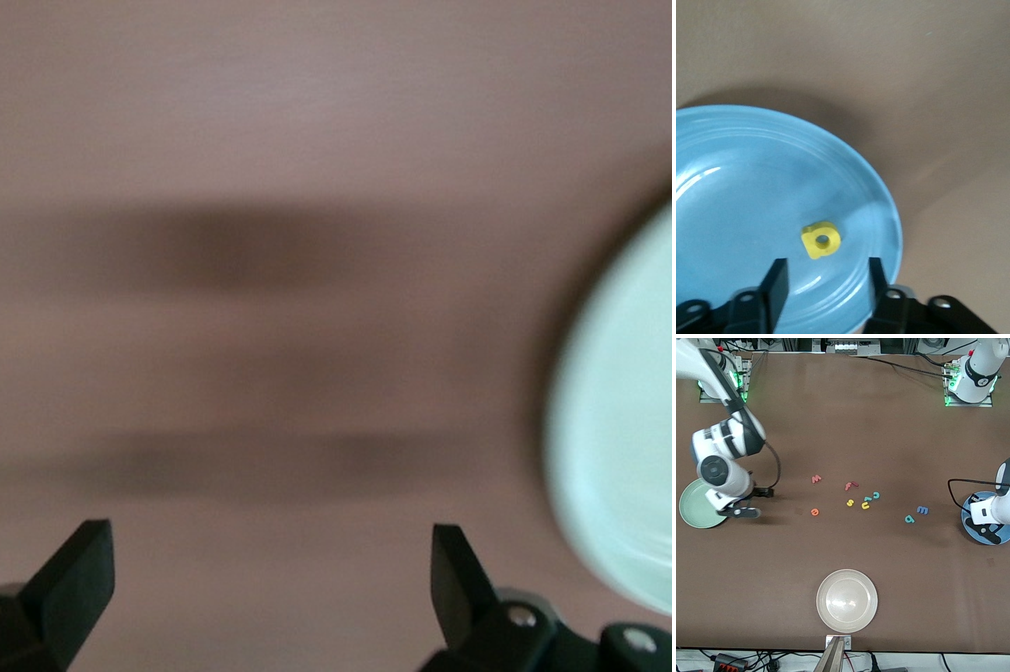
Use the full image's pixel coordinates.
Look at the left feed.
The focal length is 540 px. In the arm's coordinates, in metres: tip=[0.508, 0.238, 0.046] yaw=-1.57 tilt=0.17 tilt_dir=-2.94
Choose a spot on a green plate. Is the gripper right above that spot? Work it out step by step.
Green plate: at (645, 463)
Where the gripper would land: (279, 453)
Error right in the picture ~ 0.147 m
Error up in the picture ~ -0.008 m
Picture right, in the arm's axes = (cos(yaw), sin(yaw)) = (cos(-1.57), sin(-1.57)) = (0.001, -1.000)
Picture up, in the arm's axes = (-sin(yaw), cos(yaw)) = (1.000, 0.001)
Move = error right * picture right + error up * picture up = 0.147 * (0.001, -1.000) + (-0.008) * (1.000, 0.001) = (-0.008, -0.147) m
Target = tip + move = (0.508, 0.238) + (-0.008, -0.147) = (0.500, 0.091) m
Distance to move = sqrt((-0.008)**2 + (-0.147)**2) = 0.147 m
Lined up (within 0.02 m)? 0.147 >= 0.02, so no
